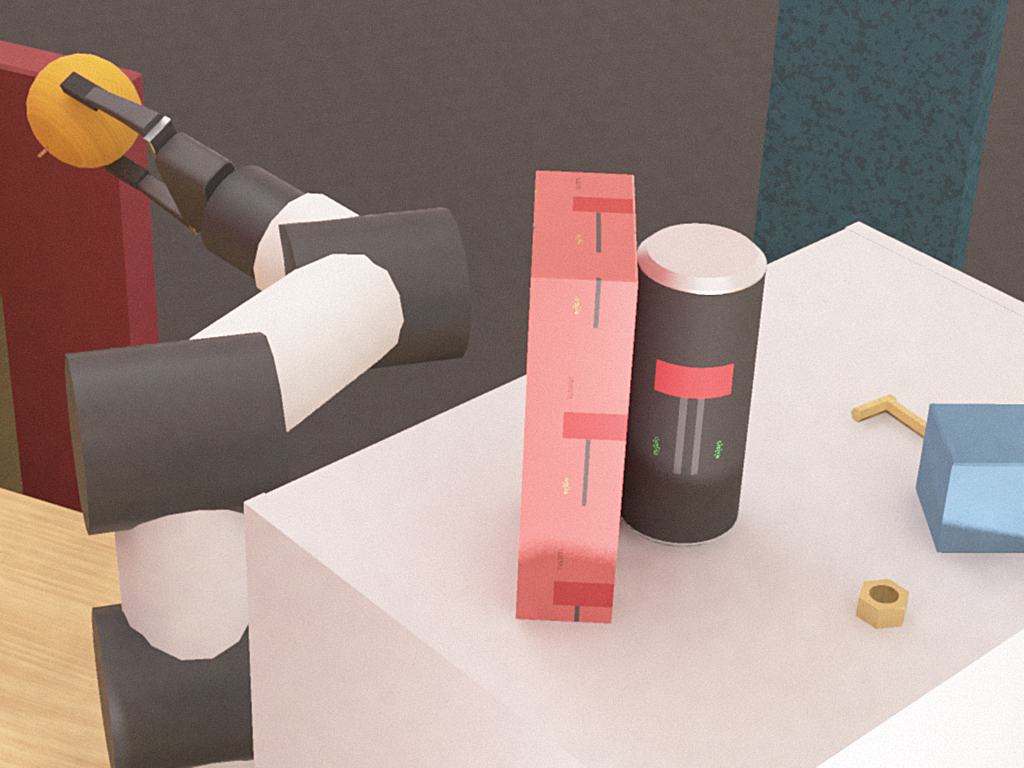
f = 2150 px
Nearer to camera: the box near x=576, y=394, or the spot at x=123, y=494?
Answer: the box near x=576, y=394
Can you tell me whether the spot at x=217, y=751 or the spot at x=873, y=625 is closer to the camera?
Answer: the spot at x=873, y=625
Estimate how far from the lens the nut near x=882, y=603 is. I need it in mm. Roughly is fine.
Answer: approx. 883 mm
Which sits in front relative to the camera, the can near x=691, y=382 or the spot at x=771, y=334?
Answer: the can near x=691, y=382
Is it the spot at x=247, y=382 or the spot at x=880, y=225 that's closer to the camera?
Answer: the spot at x=247, y=382
